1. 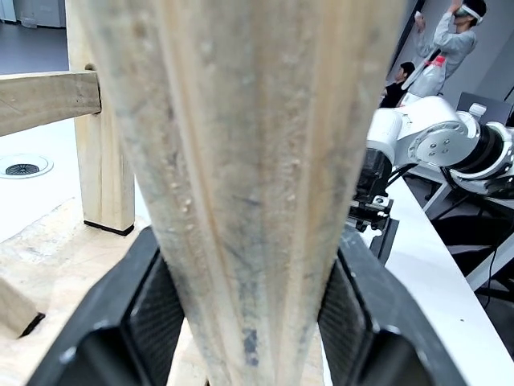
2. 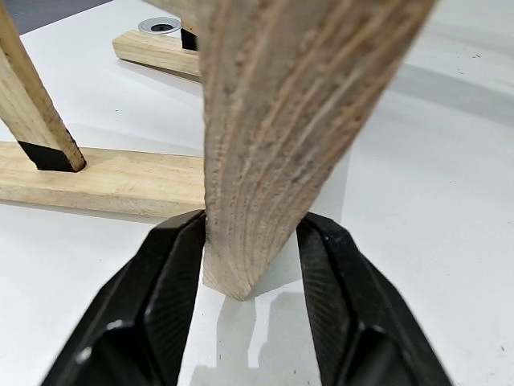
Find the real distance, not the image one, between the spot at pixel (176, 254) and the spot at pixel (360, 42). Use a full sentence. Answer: The spot at pixel (176, 254) and the spot at pixel (360, 42) sit about 73 mm from each other.
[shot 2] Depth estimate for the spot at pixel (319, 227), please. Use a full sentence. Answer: The camera is separated from the spot at pixel (319, 227) by 75 mm.
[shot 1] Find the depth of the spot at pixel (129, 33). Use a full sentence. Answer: The spot at pixel (129, 33) has a depth from the camera of 61 mm.
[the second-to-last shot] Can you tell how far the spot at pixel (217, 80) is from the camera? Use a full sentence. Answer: The camera is separated from the spot at pixel (217, 80) by 65 mm.
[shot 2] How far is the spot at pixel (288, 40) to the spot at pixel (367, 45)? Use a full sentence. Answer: The real-world distance between the spot at pixel (288, 40) and the spot at pixel (367, 45) is approximately 22 mm.
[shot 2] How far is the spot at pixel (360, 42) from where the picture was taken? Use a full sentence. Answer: From the lens, the spot at pixel (360, 42) is about 61 mm away.
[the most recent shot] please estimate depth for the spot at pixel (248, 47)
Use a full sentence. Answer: As far as I can tell, the spot at pixel (248, 47) is 74 mm from the camera.
